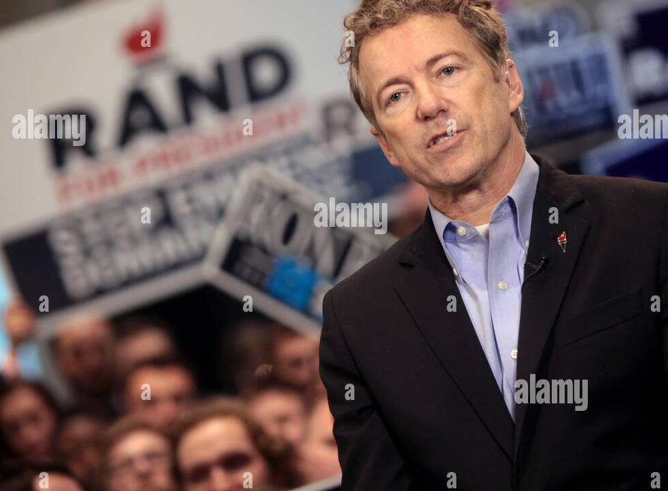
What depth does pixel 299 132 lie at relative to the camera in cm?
385

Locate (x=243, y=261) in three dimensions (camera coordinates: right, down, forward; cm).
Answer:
(-38, 7, 386)

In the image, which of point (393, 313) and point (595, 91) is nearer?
point (393, 313)

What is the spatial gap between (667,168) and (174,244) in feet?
6.65

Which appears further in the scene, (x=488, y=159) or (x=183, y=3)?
(x=183, y=3)

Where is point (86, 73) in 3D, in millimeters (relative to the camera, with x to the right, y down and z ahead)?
(-1070, -747, 3973)

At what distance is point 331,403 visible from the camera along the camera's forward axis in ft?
5.84

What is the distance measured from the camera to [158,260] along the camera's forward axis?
393 centimetres

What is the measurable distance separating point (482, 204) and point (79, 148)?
2.65m

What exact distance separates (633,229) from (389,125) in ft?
1.62

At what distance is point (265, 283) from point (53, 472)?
1104 millimetres

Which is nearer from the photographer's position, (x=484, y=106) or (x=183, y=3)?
(x=484, y=106)

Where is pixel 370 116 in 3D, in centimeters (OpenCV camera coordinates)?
(7, -26, 183)

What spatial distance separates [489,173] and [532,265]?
8.1 inches

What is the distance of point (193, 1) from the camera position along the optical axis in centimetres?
394

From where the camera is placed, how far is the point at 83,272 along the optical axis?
3.97 m

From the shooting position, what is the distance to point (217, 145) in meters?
3.94

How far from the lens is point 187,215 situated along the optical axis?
3919 millimetres

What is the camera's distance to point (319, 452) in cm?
355

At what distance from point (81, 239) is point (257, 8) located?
1250 millimetres

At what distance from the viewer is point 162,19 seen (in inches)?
156
